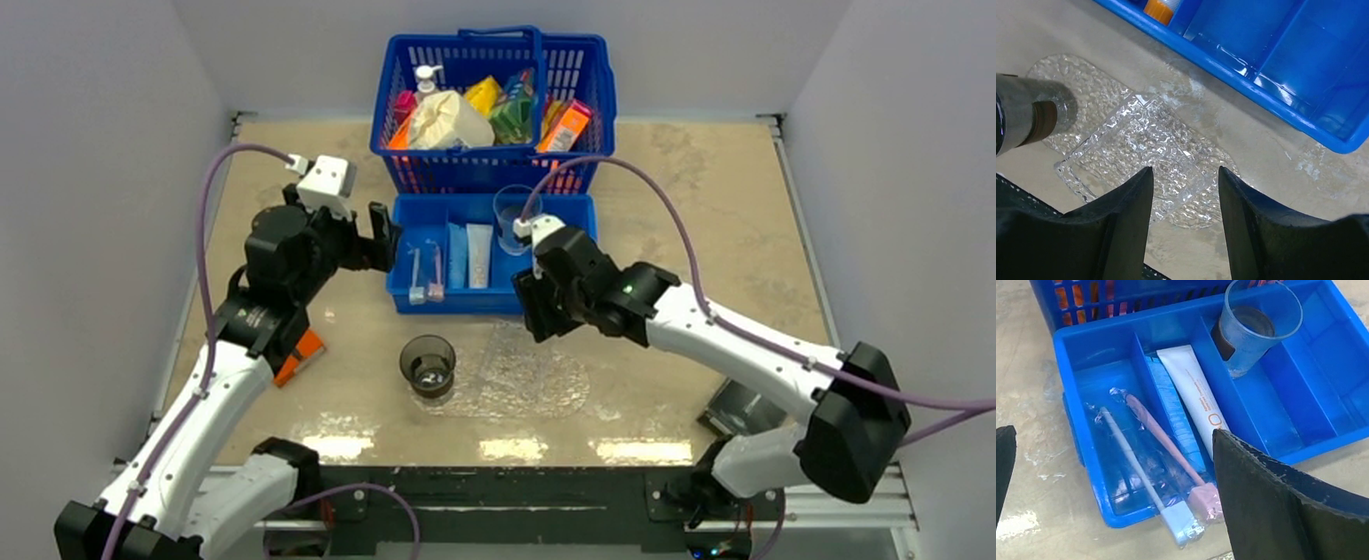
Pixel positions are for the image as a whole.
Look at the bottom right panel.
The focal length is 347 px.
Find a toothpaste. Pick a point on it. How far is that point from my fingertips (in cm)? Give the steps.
Where the fingertips would meet: pixel (1112, 437), depth ≈ 14.8 cm
Toothpaste: pixel (1190, 390), depth ≈ 40.1 cm
Forward = object depth − fingertip depth = 40.1 − 14.8 = 25.3 cm
Right of the fingertips ≈ 7.6 cm
Down from the fingertips ≈ -1.2 cm
Straight-line distance = √(forward² + right² + down²) = √(25.3² + 7.6² + (-1.2)²) = 26.4 cm
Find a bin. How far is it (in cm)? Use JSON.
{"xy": [1356, 385], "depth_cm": 41.4}
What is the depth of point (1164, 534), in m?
0.357
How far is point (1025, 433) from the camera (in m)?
0.389
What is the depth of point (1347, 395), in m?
0.430
